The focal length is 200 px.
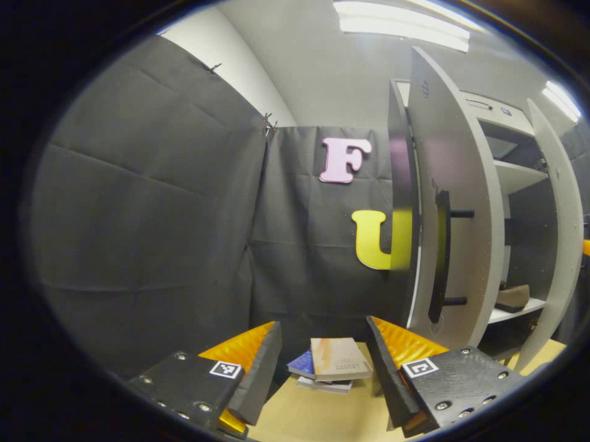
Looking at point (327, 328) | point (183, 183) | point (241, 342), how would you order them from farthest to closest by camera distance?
point (327, 328) > point (183, 183) > point (241, 342)

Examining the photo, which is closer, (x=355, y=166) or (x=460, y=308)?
(x=460, y=308)

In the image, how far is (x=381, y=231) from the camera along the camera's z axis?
3.195ft

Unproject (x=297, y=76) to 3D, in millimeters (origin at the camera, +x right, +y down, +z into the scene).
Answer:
(-44, -2020, 1800)

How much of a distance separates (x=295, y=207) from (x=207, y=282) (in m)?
0.65

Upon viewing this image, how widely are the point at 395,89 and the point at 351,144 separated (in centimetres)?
71.6

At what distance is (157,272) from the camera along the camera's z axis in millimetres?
559

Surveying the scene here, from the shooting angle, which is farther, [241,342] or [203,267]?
[203,267]

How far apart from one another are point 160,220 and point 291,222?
0.68 meters

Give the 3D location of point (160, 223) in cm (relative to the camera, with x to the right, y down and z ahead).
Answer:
(-48.6, 0.7, 59.0)

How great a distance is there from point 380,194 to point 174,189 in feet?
3.38

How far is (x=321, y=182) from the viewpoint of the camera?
1117 millimetres

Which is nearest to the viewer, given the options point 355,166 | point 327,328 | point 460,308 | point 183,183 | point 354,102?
point 460,308

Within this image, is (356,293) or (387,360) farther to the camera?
(356,293)

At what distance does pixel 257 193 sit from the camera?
1.14m

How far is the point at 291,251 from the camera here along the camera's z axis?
3.404 ft

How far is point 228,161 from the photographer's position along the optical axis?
3.054ft

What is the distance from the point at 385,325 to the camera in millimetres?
116

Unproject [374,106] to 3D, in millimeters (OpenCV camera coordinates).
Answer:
(1056, -1841, 2151)

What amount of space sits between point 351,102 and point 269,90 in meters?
1.14

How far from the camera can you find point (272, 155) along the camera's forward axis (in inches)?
47.31

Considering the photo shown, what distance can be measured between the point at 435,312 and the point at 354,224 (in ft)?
2.94

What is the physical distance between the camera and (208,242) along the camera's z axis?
80.3 centimetres
